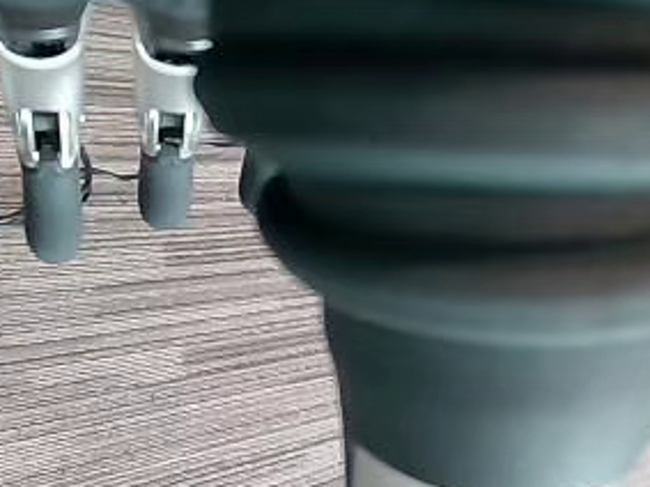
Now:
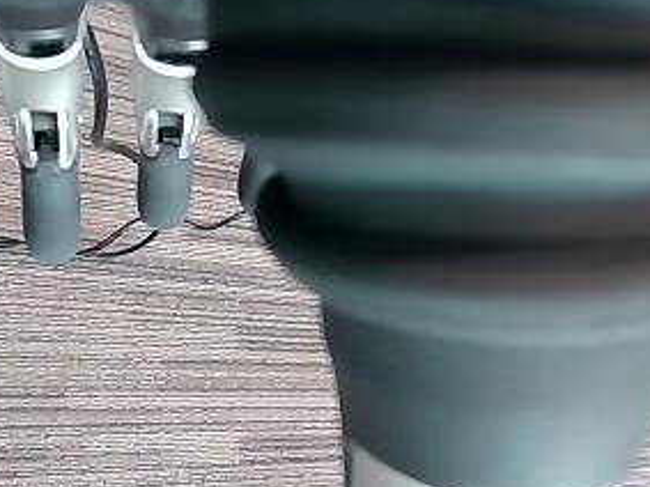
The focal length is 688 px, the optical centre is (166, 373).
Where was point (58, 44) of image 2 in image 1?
on the gripper
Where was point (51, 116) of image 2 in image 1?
on the gripper
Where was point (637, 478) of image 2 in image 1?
hidden
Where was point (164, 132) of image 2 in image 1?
on the gripper
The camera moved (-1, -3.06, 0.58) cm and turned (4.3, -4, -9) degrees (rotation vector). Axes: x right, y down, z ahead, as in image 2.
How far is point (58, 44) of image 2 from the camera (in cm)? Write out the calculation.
In image 1: it moves with the camera, so can't triangulate
Depth ≈ 13.3 cm
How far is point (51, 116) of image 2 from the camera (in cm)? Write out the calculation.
In image 1: it moves with the camera, so can't triangulate
Depth ≈ 15.1 cm
